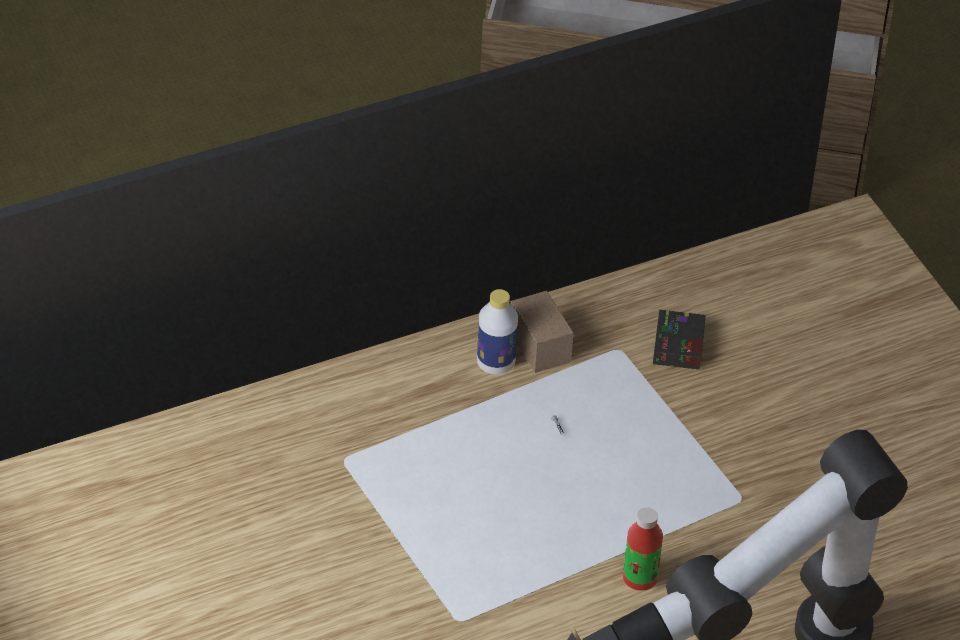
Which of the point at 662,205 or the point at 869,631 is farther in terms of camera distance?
the point at 662,205

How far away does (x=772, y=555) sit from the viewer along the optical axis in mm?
4187

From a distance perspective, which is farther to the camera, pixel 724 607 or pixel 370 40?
pixel 370 40

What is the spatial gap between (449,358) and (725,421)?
444mm

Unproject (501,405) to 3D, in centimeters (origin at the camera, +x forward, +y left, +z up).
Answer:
(475.3, -3.3, -13.2)

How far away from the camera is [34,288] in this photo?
4674 millimetres

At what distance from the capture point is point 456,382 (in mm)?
4785

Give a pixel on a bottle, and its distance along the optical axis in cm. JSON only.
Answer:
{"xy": [643, 551], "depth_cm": 444.5}

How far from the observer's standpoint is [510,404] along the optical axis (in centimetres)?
475.5

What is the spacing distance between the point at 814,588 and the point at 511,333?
0.672 metres

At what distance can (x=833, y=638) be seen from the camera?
14.486ft

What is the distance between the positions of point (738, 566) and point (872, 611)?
0.291m

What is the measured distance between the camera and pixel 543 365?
15.747ft

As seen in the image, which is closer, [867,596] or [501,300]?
[867,596]

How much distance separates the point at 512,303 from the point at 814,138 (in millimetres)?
732

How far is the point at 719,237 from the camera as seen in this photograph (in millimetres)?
5317

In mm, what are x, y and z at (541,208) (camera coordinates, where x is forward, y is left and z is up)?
(5060, -101, 183)

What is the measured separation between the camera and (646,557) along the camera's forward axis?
4.454 meters
